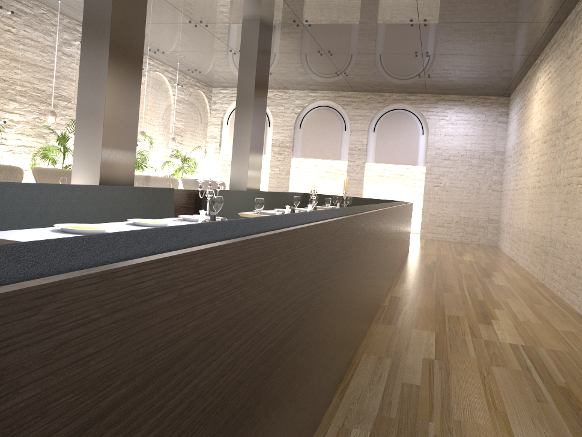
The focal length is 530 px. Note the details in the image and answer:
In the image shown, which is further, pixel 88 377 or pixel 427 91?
pixel 427 91

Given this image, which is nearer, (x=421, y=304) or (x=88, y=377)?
(x=88, y=377)

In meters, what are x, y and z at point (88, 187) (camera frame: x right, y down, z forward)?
(-1.60, -0.24, 4.18)

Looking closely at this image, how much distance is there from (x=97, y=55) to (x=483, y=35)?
21.0ft

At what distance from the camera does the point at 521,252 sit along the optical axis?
990cm

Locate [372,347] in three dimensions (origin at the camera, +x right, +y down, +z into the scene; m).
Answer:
(0.59, 0.93, 3.92)

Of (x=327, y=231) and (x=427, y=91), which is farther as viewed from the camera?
(x=427, y=91)

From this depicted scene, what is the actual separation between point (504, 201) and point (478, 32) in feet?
18.1

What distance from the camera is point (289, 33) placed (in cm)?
948

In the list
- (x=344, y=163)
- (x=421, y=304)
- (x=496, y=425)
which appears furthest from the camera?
(x=344, y=163)

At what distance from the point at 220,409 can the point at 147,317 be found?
478mm

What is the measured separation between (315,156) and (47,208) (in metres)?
11.8

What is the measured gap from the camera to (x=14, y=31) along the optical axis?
830cm

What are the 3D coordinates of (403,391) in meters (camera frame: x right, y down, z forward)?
(0.65, 0.99, 3.10)

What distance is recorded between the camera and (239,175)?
8968 millimetres

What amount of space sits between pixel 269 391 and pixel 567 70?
7.30 metres

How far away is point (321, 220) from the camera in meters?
2.75

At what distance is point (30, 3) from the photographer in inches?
337

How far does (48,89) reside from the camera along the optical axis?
916 cm

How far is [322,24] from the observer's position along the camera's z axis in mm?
8795

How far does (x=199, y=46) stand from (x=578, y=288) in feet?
27.5

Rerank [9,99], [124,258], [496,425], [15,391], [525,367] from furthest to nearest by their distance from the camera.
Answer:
1. [9,99]
2. [525,367]
3. [496,425]
4. [124,258]
5. [15,391]

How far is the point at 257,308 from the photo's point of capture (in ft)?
4.84
